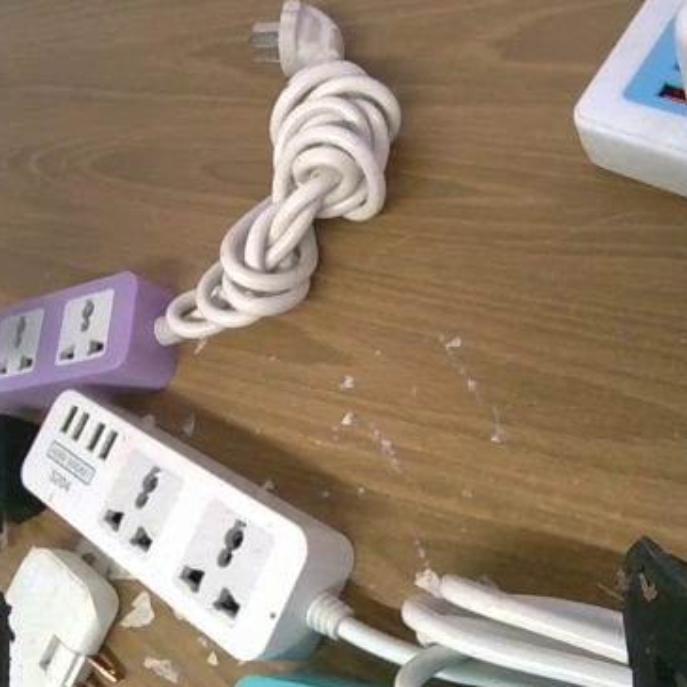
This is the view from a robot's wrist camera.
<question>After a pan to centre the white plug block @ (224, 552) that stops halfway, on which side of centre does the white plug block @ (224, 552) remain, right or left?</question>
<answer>left</answer>
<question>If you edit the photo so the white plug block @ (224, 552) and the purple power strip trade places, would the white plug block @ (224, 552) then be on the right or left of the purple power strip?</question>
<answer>left</answer>
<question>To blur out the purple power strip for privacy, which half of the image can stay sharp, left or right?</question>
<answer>right</answer>
